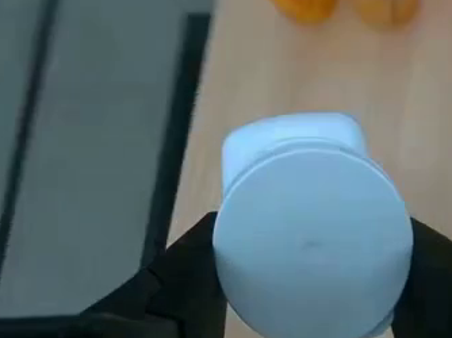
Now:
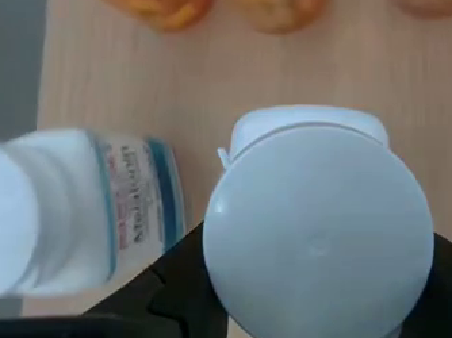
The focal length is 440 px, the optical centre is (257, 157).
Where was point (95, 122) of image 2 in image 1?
[241, 82]
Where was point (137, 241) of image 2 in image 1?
hidden
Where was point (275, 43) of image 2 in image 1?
[375, 37]
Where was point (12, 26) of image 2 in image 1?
[121, 31]
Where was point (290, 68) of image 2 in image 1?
[384, 54]
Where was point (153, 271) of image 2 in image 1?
on the gripper
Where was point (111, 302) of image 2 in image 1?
on the gripper
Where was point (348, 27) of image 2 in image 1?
[428, 30]
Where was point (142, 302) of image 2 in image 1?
on the gripper
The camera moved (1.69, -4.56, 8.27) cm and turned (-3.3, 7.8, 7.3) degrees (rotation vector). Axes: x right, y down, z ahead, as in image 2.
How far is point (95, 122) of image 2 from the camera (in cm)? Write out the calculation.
Same point in image 1: (241, 82)
Lens distortion: small
Corrected for the turn = (241, 82) rotated by (3.3, -7.8, -7.3) degrees = (169, 61)
Disparity in x = 169 - 95 = 74 px
Pixels from centre = 169 - 257 = -88 px
Depth = (focal length * move right - pixels from centre * move ahead) / disparity = (440 * 1.69 - (-88) * 8.27) / 74 = (743.6 - (-727.76)) / 74 = 1471.36 / 74 = 19.9 cm
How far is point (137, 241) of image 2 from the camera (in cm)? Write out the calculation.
Same point in image 1: hidden, so can't triangulate
Depth: about 14.3 cm
